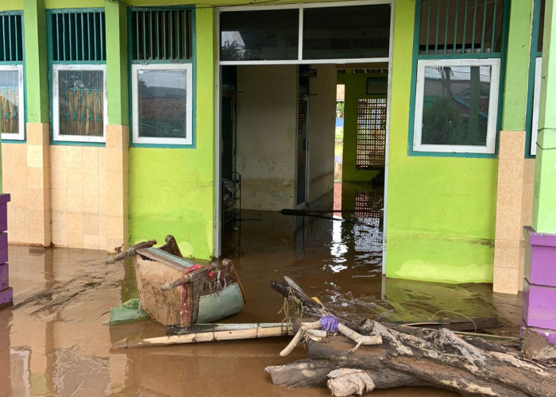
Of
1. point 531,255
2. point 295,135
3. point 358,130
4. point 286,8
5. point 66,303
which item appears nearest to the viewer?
point 531,255

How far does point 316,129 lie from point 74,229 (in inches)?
246

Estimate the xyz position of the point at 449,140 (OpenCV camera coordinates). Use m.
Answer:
(1.93, -0.65, 5.92)

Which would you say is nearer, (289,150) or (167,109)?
(167,109)

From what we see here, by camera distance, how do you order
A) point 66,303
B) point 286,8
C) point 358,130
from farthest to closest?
point 358,130 → point 286,8 → point 66,303

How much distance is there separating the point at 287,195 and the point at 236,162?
1262mm

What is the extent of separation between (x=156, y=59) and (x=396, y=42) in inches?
120

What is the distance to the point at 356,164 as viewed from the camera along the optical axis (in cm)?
1566

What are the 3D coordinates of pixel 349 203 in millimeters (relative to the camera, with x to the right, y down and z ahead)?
(1587, 114, 11641)

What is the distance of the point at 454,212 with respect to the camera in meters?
5.93

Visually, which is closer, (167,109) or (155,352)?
(155,352)

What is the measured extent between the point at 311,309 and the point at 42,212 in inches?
189

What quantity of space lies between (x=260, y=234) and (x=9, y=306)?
406 centimetres

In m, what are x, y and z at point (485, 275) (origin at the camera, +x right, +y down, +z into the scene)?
(2.30, 0.85, 5.85)

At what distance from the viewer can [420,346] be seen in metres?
3.43

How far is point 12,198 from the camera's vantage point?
7.50m

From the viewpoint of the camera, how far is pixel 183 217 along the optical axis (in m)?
6.91

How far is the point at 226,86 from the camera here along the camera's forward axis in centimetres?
954

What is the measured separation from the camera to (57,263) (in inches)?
260

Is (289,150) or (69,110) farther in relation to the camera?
(289,150)

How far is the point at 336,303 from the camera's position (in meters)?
5.22

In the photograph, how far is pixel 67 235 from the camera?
7395 mm

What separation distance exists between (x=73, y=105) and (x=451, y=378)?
6.04 metres
